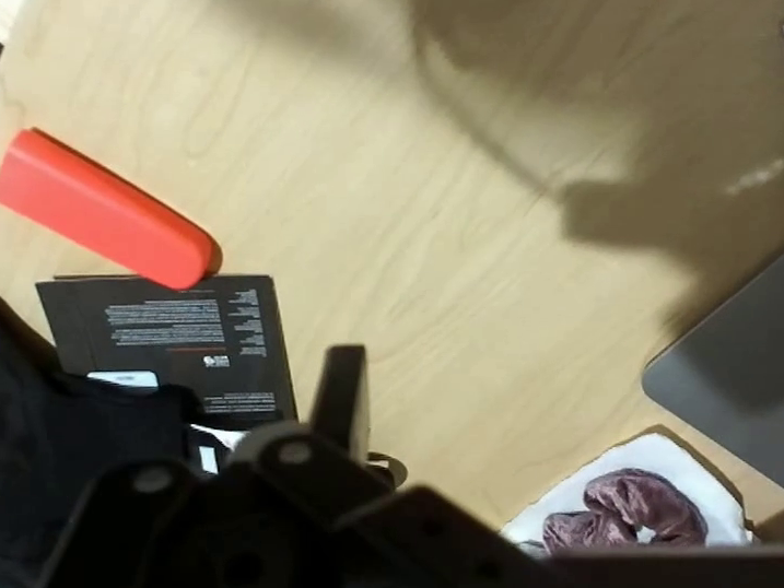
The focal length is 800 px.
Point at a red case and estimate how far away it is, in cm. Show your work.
Position in the image: (107, 209)
Opposite edges: (90, 250), (127, 181)
Apparent span = √((127 − 90)² + (250 − 181)²) = 78 px
Physical span ≈ 4.1 cm
Depth = focal length × physical span ÷ apparent span = 800 × 4.1 ÷ 78 = 42.1 cm
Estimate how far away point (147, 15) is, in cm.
35.4
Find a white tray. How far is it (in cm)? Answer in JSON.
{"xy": [689, 467], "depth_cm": 47.7}
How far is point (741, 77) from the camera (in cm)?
35.2
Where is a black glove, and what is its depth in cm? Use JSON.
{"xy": [50, 437], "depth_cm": 46.1}
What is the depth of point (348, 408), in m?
0.130
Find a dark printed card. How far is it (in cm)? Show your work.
Position in the image: (172, 327)
Opposite edges: (59, 351), (287, 351)
Apparent span = 287 − 59 = 228 px
Physical span ≈ 12.7 cm
Depth = focal length × physical span ÷ apparent span = 800 × 12.7 ÷ 228 = 44.6 cm
